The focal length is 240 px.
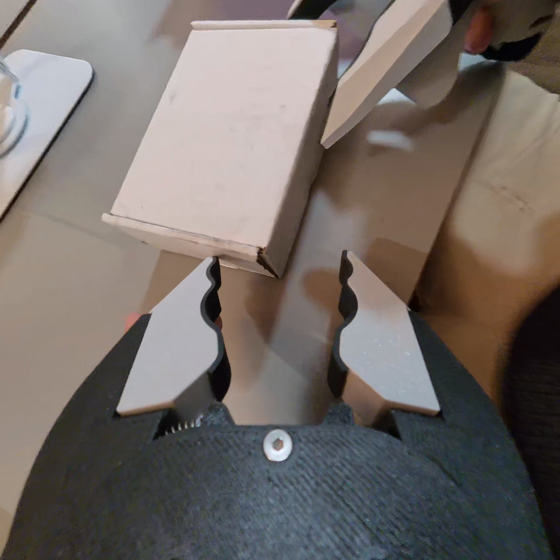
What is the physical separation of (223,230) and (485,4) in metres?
0.190

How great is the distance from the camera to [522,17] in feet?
0.441

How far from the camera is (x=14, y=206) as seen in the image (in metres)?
0.250

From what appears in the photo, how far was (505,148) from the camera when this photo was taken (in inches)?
8.55

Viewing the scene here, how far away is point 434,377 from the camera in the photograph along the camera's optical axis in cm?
6.8

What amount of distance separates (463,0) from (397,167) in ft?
0.286

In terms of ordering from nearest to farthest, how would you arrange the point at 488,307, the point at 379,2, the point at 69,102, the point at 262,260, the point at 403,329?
the point at 403,329 → the point at 262,260 → the point at 379,2 → the point at 488,307 → the point at 69,102

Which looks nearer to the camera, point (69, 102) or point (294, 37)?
point (294, 37)

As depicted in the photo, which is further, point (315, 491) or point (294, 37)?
point (294, 37)

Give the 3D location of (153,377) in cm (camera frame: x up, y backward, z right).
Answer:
(-2.7, -6.8, -3.6)

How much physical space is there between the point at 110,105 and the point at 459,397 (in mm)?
366

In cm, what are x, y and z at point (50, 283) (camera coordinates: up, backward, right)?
(-0.3, -21.6, -20.3)

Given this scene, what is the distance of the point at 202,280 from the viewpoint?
109 millimetres

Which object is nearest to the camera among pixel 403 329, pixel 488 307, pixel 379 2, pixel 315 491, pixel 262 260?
pixel 315 491

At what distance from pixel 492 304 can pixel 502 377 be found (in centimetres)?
5.8

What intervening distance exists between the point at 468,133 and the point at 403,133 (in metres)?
0.042

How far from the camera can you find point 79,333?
0.197 meters

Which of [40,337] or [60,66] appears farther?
[60,66]

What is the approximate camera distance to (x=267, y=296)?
0.172 metres

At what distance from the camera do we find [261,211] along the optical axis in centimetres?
12.8

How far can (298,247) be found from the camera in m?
0.176

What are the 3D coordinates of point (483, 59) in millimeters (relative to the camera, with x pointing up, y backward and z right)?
(164, -178, 152)

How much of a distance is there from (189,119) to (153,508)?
0.180 metres
